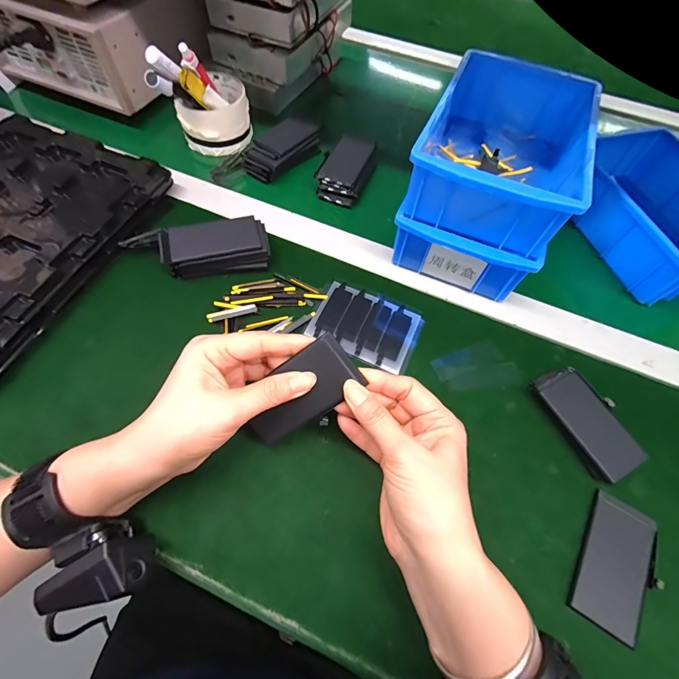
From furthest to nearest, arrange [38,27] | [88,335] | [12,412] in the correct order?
[38,27] > [88,335] > [12,412]

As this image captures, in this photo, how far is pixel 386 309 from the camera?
0.350 meters

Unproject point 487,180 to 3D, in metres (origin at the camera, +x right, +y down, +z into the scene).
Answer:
(0.112, -0.120, 0.270)

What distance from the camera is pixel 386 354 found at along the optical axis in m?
0.326

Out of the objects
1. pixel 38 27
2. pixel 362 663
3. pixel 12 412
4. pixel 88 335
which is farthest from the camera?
pixel 38 27

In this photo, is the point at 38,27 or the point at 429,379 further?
the point at 38,27

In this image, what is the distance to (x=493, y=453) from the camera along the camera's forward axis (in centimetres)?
29.2

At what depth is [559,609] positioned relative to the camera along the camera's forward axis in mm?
243

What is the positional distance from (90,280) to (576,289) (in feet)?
1.784

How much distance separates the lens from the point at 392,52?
635mm

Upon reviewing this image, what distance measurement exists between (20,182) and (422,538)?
520 mm

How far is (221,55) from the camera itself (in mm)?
492

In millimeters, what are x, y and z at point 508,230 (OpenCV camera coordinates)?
(139, -89, 293)

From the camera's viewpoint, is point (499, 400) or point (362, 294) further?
point (362, 294)

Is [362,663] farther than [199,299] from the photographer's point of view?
No

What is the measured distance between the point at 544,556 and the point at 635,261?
305 mm

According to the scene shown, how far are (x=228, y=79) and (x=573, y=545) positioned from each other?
0.604 m

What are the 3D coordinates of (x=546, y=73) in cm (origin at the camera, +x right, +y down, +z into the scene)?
(20.5, -26.4, 35.4)

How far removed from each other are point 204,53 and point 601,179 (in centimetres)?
54.3

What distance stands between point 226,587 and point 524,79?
520mm

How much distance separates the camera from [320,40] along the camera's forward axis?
49.6 cm

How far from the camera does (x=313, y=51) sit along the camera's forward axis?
0.497 m

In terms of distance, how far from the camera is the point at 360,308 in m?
0.349
